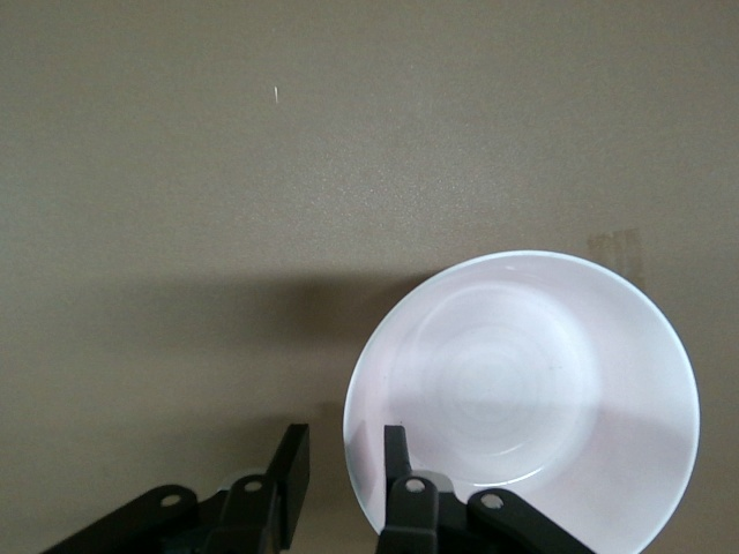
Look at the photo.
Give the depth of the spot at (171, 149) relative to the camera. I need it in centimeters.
~18.3 centimeters

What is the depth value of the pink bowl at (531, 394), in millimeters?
~194 millimeters

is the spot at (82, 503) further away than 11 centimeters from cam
Yes

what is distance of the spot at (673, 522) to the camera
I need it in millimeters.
~202 millimeters

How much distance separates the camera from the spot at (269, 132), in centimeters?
~18.4 centimeters

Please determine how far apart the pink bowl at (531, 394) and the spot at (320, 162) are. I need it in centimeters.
~13.4 centimeters

